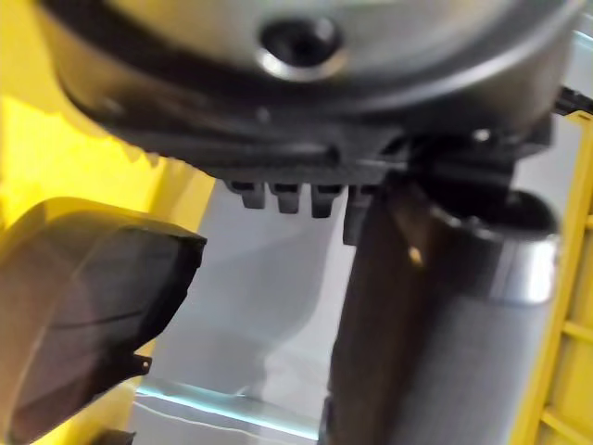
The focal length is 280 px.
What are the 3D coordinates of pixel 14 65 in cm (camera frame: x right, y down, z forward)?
(-11.4, -6.7, 10.3)

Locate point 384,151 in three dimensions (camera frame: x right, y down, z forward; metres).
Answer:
(0.014, -0.016, 0.052)

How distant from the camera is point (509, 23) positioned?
38mm

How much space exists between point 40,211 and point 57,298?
0.05 metres

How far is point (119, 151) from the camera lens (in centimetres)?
18.7

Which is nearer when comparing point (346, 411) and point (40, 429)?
point (346, 411)

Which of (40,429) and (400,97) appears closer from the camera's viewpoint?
(400,97)

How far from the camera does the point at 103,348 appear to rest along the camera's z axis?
215mm

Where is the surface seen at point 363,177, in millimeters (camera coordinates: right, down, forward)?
(13, -14, 64)

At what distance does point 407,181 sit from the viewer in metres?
0.05

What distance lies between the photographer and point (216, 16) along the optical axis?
4.0 cm

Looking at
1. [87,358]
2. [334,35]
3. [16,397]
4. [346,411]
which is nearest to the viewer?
[334,35]

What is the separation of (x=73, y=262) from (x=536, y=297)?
0.662ft

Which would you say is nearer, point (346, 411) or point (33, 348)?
point (346, 411)

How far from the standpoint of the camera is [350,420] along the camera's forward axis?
6.1cm

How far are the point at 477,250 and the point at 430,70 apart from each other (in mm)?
28

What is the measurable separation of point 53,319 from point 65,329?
0.071ft

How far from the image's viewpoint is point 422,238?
45mm

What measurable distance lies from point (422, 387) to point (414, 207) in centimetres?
3.0

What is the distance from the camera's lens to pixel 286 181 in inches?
2.91

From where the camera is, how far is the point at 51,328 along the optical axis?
154mm

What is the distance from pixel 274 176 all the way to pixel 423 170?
0.117 feet

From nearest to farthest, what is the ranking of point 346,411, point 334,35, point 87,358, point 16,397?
1. point 334,35
2. point 346,411
3. point 16,397
4. point 87,358
